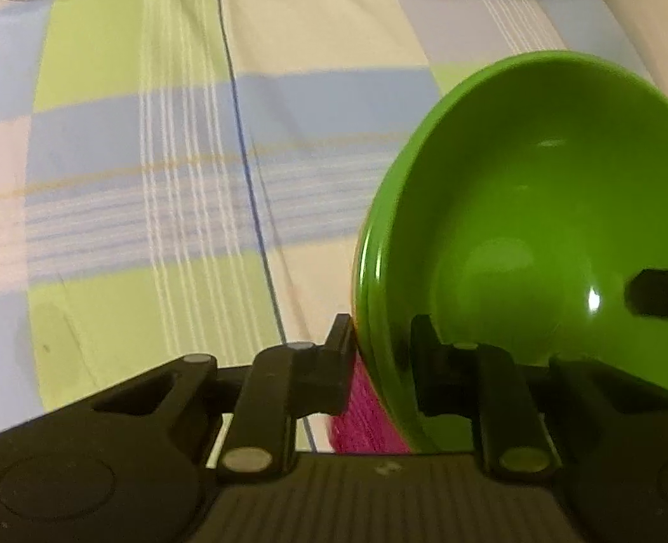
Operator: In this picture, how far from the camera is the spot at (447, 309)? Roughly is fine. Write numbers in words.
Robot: seven inches
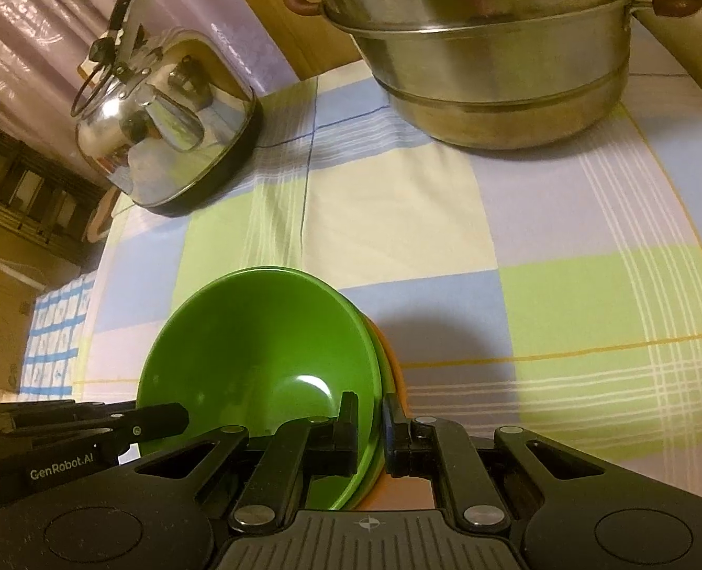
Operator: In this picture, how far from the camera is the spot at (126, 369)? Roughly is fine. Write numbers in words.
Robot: sixteen inches
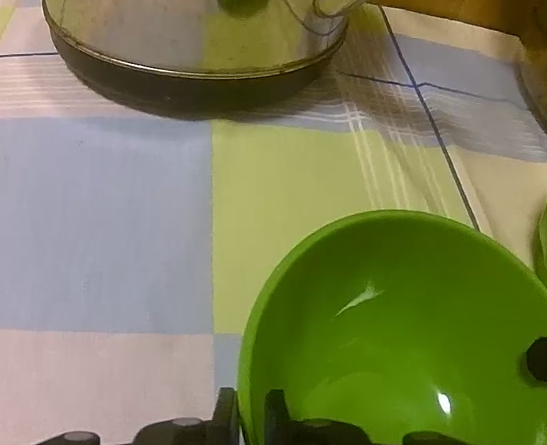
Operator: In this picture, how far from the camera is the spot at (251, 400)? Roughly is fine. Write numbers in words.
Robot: six inches
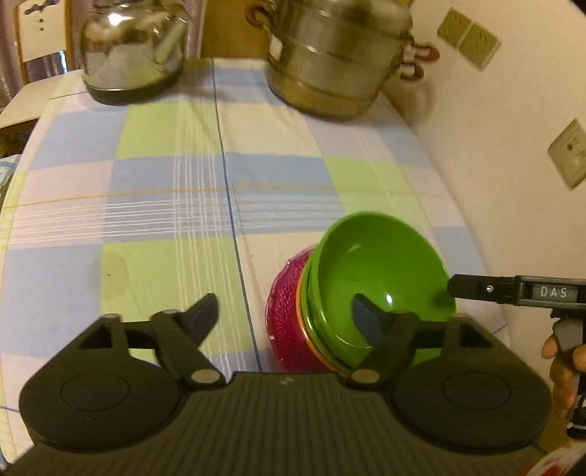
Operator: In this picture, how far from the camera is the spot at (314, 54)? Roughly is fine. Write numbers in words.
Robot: fifteen inches
